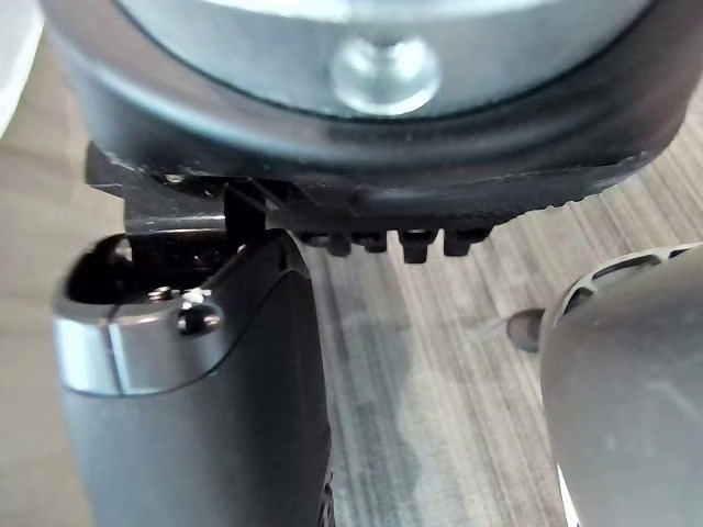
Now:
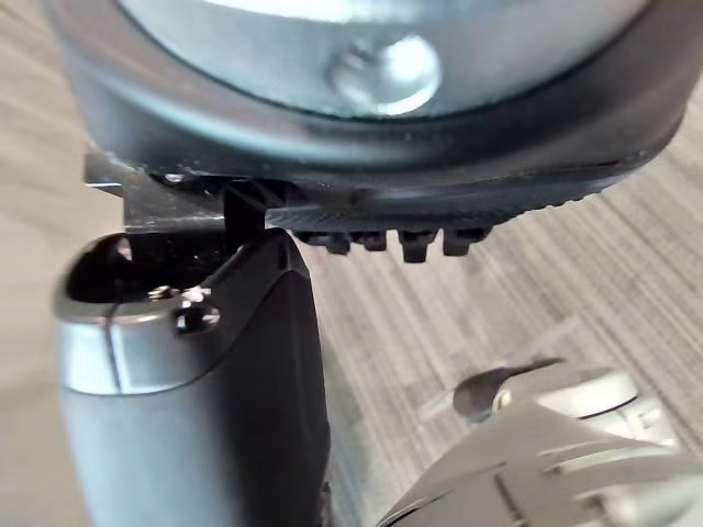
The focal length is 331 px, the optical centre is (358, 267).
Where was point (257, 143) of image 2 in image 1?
moved
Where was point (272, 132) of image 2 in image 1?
moved
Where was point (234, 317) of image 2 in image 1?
on the gripper
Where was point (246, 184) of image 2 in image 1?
on the gripper
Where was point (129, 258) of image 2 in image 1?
on the gripper
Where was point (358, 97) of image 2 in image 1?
moved
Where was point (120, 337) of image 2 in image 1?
moved
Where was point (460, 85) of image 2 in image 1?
moved
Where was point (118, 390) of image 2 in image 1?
moved
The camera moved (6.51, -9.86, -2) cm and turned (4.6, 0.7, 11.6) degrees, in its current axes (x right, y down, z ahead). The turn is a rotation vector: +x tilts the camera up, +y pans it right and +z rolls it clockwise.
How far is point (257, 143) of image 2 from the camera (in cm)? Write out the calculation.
Same point in image 1: it moved, so can't triangulate
Depth ≈ 5.2 cm
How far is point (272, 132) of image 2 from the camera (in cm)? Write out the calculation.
Same point in image 1: it moved, so can't triangulate
Depth ≈ 5.2 cm
